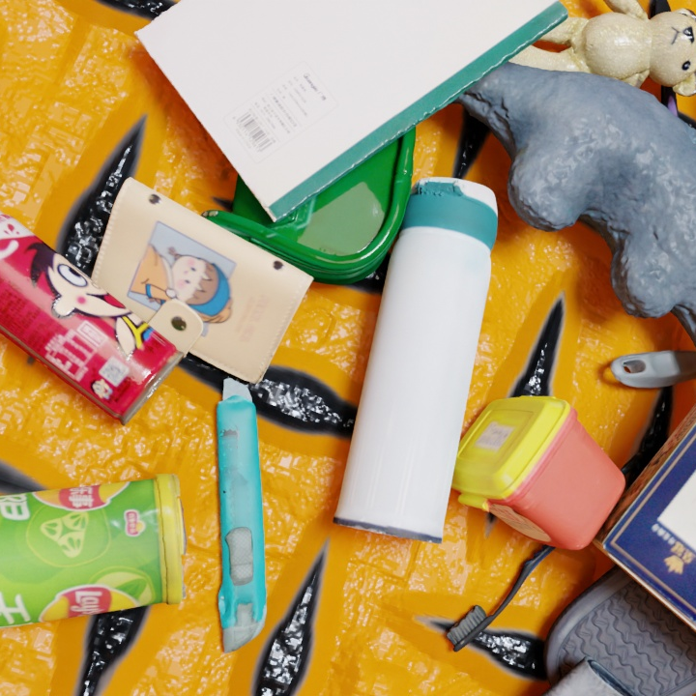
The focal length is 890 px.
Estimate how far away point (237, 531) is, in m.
0.521
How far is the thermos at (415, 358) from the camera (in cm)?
55.0
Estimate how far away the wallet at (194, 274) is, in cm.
51.0
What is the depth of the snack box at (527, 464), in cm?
55.3
